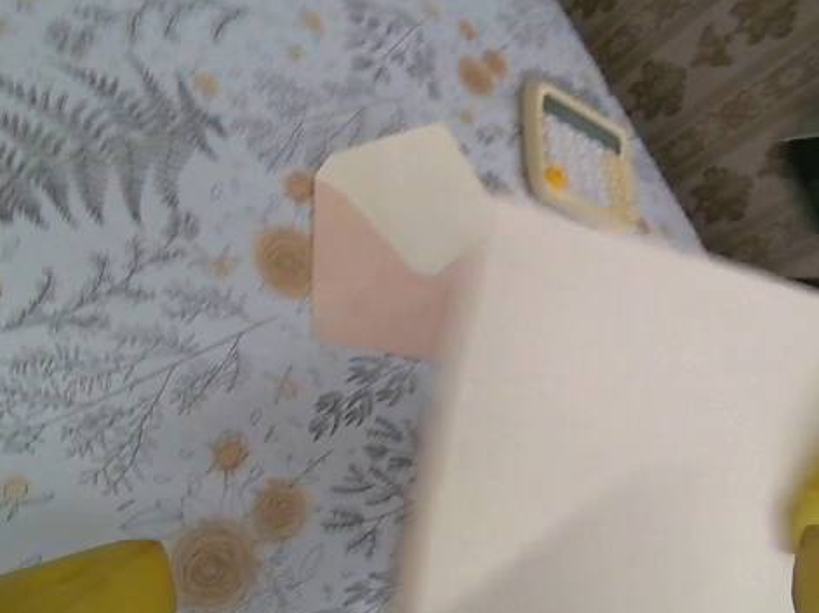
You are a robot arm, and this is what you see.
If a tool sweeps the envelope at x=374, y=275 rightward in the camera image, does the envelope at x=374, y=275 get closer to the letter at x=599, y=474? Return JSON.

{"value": "yes"}

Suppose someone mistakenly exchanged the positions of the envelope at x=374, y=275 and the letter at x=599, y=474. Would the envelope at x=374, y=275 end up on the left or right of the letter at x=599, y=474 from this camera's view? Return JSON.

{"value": "right"}

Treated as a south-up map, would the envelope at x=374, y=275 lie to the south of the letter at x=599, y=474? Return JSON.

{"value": "yes"}

